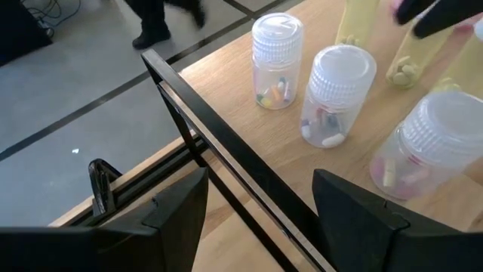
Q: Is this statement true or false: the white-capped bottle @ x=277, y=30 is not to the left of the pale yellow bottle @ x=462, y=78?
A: False
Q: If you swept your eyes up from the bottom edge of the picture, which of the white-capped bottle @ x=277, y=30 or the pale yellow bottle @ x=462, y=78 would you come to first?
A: The pale yellow bottle
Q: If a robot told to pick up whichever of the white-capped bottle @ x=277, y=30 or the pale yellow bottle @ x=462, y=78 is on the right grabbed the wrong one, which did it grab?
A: The white-capped bottle
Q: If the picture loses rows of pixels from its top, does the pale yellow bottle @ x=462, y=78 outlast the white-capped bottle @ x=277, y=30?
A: Yes
